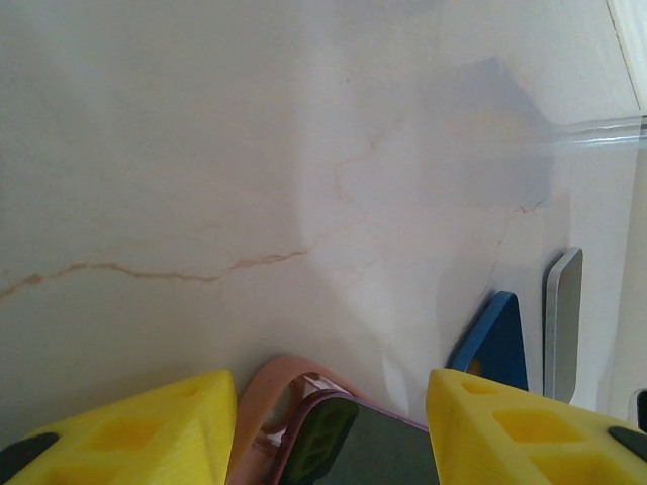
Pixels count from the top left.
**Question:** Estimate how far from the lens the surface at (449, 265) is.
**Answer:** 7.4 inches

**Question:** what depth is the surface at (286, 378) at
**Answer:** 4.3 inches

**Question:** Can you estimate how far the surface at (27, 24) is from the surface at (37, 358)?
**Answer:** 2.4 inches

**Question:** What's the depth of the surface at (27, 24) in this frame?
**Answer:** 2.7 inches

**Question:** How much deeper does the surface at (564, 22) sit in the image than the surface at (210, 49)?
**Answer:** 7.5 inches

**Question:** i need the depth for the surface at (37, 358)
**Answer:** 2.9 inches

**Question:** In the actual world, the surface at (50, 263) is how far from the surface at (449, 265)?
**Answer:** 6.3 inches

